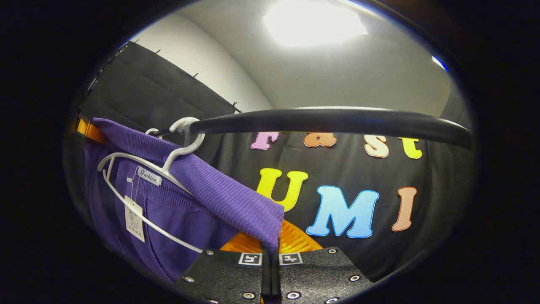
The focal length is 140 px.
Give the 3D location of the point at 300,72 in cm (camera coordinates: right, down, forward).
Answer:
(52.2, -167.7, 195.5)

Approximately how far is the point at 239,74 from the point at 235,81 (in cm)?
28.1

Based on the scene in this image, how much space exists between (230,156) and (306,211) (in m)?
0.732

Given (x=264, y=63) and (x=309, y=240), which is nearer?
(x=309, y=240)

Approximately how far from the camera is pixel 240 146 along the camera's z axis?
105.8 cm

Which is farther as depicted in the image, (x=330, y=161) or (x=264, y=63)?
(x=264, y=63)

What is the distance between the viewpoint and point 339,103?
7.724 feet

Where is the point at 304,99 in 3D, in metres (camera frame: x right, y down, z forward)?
(0.744, -1.379, 2.680)

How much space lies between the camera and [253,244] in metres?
0.085

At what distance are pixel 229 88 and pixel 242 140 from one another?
152.3 cm

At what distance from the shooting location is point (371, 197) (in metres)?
0.518

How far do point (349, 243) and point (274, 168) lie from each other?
67.4 centimetres

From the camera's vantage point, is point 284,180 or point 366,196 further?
point 284,180

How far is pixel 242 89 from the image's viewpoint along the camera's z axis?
2278 mm

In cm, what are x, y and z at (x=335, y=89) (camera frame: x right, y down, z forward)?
(120.0, -138.6, 204.6)

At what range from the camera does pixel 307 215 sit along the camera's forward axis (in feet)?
2.006

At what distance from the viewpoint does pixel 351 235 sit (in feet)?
1.505

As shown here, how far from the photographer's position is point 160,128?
0.908 m

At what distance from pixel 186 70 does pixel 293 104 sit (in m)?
2.451

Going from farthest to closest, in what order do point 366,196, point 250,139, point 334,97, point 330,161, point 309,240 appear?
1. point 334,97
2. point 250,139
3. point 330,161
4. point 366,196
5. point 309,240

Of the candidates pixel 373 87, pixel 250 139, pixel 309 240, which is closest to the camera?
pixel 309 240

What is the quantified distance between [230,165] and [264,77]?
7.671 ft

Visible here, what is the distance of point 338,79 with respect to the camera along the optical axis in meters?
1.780
